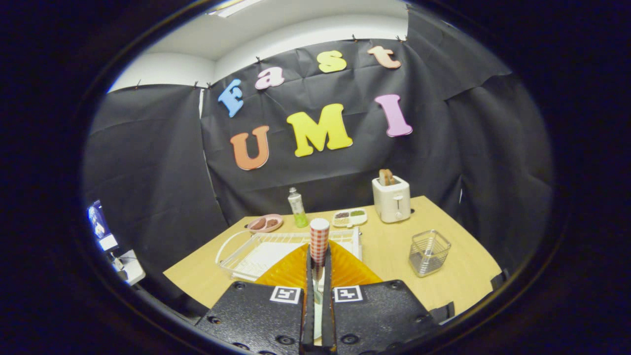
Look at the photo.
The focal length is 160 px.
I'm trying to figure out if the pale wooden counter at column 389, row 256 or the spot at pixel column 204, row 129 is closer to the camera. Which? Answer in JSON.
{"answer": "pale wooden counter at column 389, row 256"}

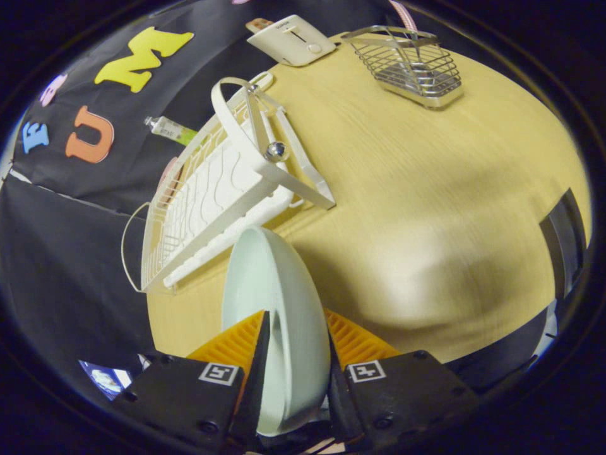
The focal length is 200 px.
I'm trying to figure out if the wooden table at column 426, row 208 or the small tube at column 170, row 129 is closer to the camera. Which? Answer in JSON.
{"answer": "wooden table"}

